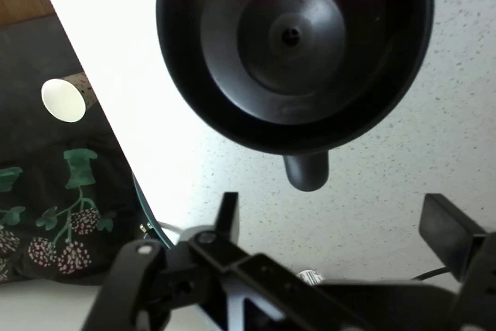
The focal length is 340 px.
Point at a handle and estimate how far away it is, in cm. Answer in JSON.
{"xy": [306, 167], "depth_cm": 21.4}
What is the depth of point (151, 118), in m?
0.384
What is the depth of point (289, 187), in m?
0.424
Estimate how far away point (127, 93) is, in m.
0.370
